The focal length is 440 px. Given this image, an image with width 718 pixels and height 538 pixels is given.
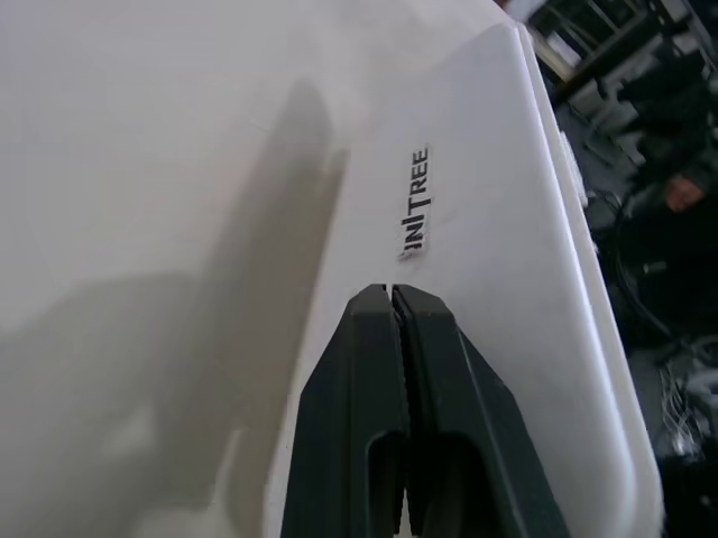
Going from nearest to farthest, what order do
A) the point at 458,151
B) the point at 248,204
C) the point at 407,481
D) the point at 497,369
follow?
1. the point at 407,481
2. the point at 497,369
3. the point at 458,151
4. the point at 248,204

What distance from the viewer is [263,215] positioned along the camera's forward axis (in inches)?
7.57

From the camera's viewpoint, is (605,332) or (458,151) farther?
(458,151)

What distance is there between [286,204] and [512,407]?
0.512 ft

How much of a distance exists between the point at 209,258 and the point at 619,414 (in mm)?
142

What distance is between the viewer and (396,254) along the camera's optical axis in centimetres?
13.2

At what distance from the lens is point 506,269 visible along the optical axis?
0.334ft

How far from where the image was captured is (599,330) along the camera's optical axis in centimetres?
8.5

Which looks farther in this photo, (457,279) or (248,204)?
(248,204)

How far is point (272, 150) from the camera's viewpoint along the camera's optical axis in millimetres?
213

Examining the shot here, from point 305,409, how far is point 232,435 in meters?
0.092

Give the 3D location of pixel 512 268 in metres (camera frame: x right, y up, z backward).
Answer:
(0.035, 0.000, -0.101)

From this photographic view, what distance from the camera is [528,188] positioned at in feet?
0.367

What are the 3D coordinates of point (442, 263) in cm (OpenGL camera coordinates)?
(2.2, 0.2, -11.6)

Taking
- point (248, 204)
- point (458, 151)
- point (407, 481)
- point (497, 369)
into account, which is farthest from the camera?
point (248, 204)

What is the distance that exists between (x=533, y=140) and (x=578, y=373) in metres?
0.069

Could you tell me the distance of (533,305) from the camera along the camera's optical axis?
93mm

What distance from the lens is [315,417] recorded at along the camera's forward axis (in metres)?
0.062

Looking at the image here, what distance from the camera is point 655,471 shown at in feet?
0.259

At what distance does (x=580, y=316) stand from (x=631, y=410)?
1.9cm

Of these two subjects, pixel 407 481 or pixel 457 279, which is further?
pixel 457 279

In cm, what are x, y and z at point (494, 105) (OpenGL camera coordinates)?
(4.4, 5.3, -14.2)
